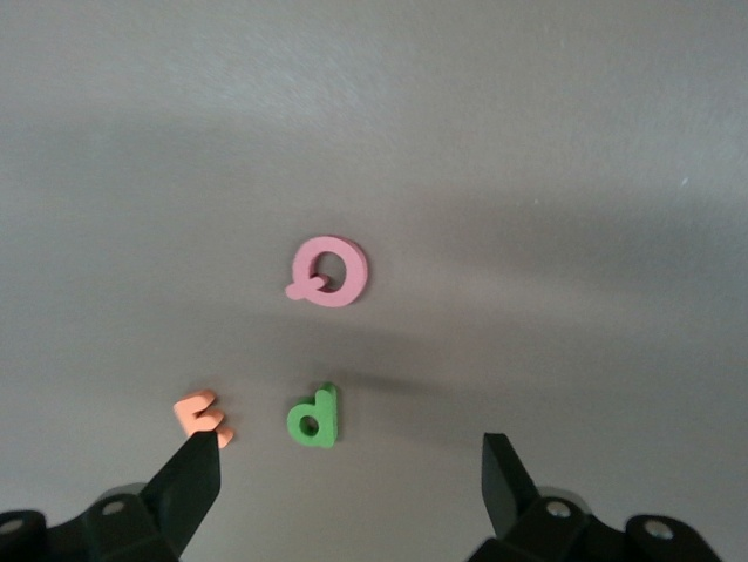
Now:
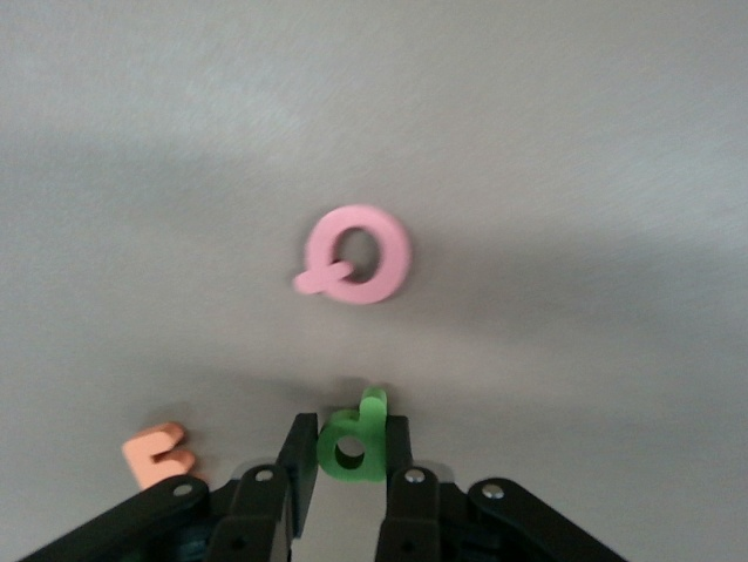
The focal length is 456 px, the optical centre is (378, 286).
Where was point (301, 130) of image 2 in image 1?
[285, 181]
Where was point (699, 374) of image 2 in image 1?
[595, 360]
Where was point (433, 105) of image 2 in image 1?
[379, 160]
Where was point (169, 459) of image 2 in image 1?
[206, 415]
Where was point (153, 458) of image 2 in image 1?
[194, 414]
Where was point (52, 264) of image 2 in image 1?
[120, 277]
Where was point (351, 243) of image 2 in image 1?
[326, 261]
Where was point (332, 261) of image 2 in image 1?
[311, 275]
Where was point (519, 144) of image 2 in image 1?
[445, 187]
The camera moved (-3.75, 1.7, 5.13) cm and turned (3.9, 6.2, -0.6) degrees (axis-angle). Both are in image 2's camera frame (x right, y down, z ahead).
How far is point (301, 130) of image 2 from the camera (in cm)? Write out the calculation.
Match in image 1: (285, 181)
Lens distortion: small
Without the rotation = (285, 181) rotated by (-3.9, -6.2, 0.6) degrees = (235, 210)
Shift in y = 210 - 130 = 80 px
Pixels from centre = 210 - 286 = -76 px
Depth = (focal length * move down - pixels from centre * move ahead) / shift = (456 * 1.7 - (-76) * 5.13) / 80 = (775.2 - (-389.88)) / 80 = 1165.08 / 80 = 14.6 cm
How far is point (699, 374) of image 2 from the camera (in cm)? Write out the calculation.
Match in image 1: (595, 360)
Lens distortion: small
Without the rotation = (595, 360) rotated by (-3.9, -6.2, 0.6) degrees = (539, 390)
Shift in x = 539 - 699 = -160 px
Pixels from centre = 539 - 378 = 161 px
Depth = (focal length * move right - pixels from centre * move ahead) / shift = (456 * (-3.75) - 161 * 5.13) / (-160) = (-1710 - 825.93) / (-160) = -2535.93 / (-160) = 15.8 cm
